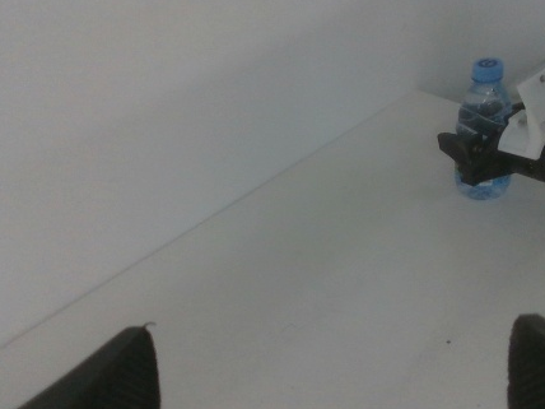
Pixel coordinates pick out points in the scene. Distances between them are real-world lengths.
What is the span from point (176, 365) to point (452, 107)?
0.529m

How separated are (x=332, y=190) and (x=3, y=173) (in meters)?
0.370

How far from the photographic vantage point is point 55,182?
612mm

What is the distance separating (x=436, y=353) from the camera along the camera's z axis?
1.700ft

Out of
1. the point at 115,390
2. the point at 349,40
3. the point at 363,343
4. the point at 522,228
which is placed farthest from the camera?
the point at 349,40

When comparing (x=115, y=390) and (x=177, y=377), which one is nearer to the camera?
(x=115, y=390)

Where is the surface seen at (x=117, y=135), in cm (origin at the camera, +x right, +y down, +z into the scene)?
(-16.4, -7.3, 63.3)

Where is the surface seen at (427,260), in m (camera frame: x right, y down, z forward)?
(0.165, 0.060, 0.604)

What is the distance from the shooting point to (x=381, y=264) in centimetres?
61.7

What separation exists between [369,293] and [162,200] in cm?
27.8

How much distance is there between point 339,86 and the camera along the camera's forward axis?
2.639 ft

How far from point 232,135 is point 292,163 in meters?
0.116

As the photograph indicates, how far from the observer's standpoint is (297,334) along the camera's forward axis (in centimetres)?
57.4

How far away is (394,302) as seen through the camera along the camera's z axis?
0.573 m

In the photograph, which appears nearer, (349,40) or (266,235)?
(266,235)

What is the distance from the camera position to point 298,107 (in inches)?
30.51

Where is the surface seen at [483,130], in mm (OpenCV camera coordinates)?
(227, -80, 611)

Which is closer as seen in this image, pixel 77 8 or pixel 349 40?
pixel 77 8

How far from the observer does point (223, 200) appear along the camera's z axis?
2.507 feet

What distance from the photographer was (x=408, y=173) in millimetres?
723

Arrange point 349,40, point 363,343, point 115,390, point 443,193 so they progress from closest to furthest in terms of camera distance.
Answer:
point 115,390, point 363,343, point 443,193, point 349,40

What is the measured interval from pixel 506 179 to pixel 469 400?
0.912 ft

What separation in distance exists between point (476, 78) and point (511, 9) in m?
0.364
